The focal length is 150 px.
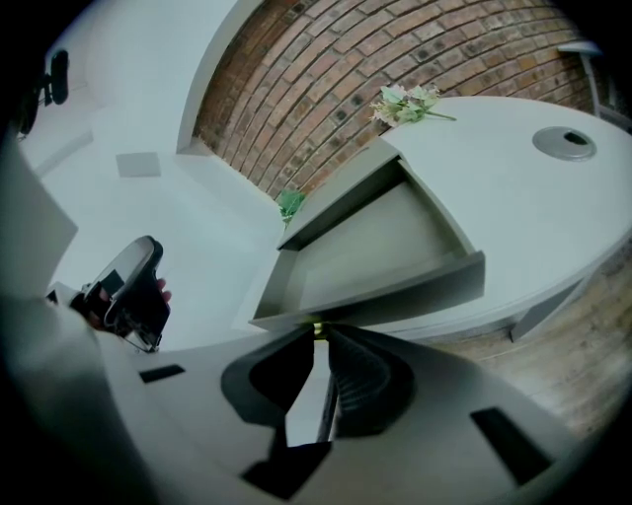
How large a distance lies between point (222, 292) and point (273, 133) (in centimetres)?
70.5

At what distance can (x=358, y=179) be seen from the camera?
0.159m

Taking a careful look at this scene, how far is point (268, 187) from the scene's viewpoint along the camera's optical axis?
27.54 inches

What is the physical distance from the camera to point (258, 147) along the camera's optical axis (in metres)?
0.553

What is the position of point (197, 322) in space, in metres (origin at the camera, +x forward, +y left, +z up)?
(0.452, 0.480, -0.283)

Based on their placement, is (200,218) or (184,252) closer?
(184,252)

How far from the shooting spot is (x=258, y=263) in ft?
2.420

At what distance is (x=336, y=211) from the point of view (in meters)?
0.192

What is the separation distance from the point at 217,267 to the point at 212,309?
0.605 ft

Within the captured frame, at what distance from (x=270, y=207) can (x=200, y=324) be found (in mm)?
617

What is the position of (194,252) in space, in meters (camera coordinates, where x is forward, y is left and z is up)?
(0.541, 0.558, -0.008)

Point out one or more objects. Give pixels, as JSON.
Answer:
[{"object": "knob", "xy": [316, 328]}, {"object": "brick wall", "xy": [473, 50]}]

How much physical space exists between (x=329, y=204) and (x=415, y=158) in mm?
168

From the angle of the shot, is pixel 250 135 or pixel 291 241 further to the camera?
pixel 250 135

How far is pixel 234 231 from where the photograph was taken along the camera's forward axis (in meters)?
0.663

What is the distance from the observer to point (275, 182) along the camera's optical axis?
67.3 cm

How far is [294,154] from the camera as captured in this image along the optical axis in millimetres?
556

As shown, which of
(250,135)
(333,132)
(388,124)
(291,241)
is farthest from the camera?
(250,135)
